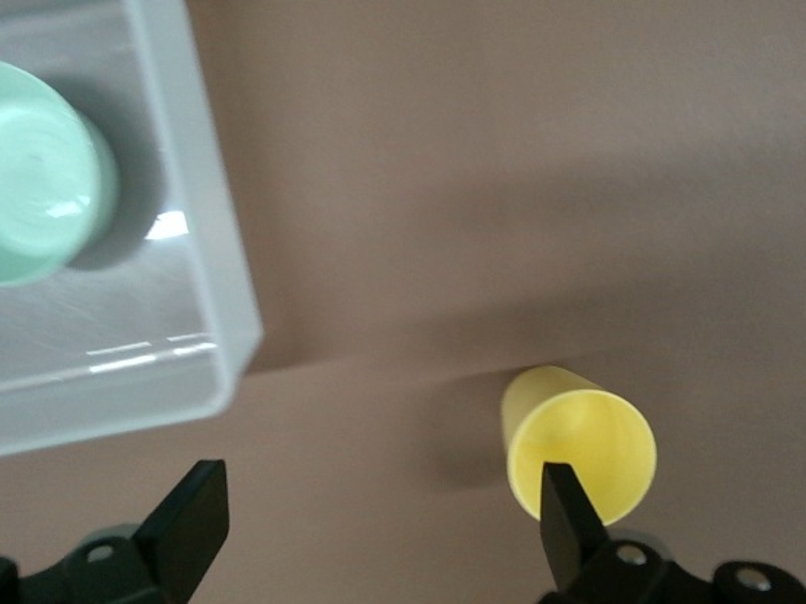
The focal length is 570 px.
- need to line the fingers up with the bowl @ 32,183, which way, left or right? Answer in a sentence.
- I'm going with left.
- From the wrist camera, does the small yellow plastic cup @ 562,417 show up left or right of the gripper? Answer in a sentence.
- I'd say right.
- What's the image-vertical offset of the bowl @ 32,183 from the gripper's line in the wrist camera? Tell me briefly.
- Target offset 10.8 cm up.
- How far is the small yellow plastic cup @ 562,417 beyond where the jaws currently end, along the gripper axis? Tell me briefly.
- Looks like 19.5 cm.
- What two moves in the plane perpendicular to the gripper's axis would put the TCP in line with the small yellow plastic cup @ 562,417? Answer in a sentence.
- Go 10.2 cm right and 4.0 cm down.
